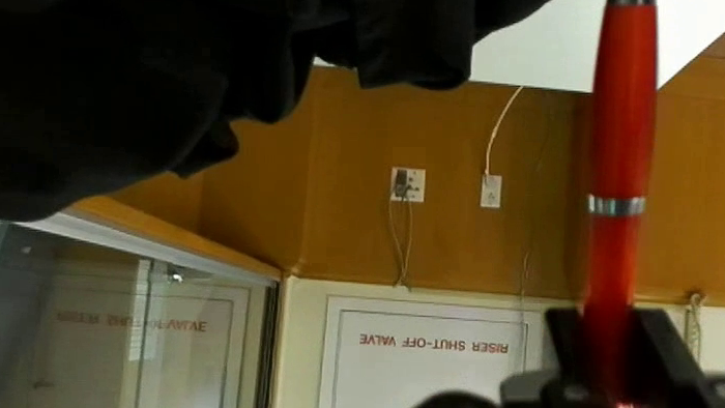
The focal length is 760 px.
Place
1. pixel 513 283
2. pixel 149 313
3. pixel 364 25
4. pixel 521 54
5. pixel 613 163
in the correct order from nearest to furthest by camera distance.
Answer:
pixel 613 163 < pixel 364 25 < pixel 521 54 < pixel 149 313 < pixel 513 283

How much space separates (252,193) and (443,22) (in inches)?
99.46

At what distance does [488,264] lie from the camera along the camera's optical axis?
2750mm

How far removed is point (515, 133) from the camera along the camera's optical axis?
9.214ft

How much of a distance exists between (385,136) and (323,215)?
1.214ft

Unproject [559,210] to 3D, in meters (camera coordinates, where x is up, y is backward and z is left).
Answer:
(-0.022, -2.757, -0.730)

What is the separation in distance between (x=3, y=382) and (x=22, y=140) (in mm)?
1131

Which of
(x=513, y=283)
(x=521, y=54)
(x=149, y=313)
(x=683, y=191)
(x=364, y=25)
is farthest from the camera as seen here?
(x=513, y=283)

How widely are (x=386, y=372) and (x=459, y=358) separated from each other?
0.276 m

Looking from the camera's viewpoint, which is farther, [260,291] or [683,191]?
[260,291]

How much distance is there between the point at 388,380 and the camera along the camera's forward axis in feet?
9.201

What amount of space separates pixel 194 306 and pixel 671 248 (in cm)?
153.0

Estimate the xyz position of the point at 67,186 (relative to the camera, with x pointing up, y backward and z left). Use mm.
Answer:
(7, -362, 130)

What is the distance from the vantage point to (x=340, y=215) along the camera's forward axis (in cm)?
279.6

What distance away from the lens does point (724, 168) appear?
2.513 metres

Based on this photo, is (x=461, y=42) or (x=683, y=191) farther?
(x=683, y=191)

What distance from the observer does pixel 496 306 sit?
9.186 ft

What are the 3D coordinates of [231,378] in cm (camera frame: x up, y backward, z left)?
(-62.5, -275.1, 46.2)

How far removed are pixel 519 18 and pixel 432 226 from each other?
7.933ft

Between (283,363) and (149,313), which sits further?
(283,363)

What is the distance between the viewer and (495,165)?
2796 millimetres

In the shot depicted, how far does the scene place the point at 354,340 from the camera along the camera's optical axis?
2820 millimetres

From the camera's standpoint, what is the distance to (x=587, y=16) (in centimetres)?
44.9
